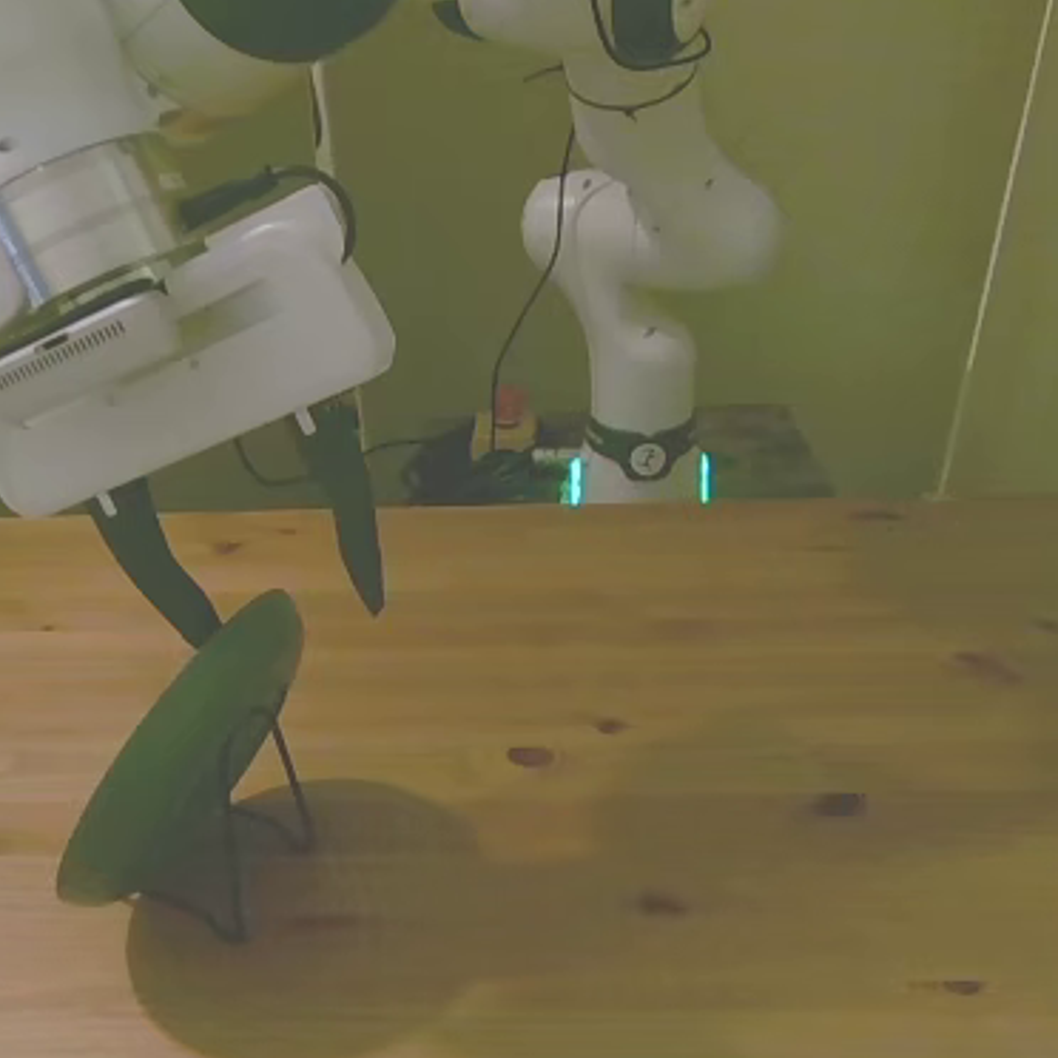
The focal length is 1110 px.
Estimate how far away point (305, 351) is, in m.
0.460
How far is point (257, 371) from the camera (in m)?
0.468
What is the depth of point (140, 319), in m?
0.470
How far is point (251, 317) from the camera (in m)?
0.460
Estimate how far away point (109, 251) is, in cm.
44.0
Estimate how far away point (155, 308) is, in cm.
46.6
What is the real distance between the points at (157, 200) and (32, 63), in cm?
6.4
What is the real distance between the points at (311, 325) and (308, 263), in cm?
2.5
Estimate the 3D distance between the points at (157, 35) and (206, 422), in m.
0.159
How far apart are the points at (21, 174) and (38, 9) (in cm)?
6.1
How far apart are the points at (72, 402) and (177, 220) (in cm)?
9.5
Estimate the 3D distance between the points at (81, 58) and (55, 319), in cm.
10.6
